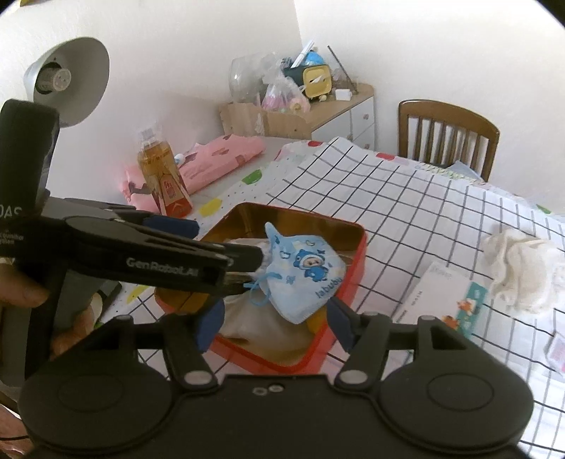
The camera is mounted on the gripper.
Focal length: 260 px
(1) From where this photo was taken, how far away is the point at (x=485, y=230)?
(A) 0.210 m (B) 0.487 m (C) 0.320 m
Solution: (C)
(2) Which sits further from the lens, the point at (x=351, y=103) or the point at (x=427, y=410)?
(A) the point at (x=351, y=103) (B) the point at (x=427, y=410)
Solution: (A)
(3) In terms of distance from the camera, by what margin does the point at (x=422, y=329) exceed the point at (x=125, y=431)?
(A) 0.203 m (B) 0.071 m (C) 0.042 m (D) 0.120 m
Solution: (C)
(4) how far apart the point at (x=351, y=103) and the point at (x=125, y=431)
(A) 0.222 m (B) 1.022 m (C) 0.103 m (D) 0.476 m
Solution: (B)
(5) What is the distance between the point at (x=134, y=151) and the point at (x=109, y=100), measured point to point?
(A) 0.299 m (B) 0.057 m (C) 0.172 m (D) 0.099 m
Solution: (C)
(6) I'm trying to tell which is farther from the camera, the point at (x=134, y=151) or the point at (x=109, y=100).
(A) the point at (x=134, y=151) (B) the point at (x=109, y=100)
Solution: (A)
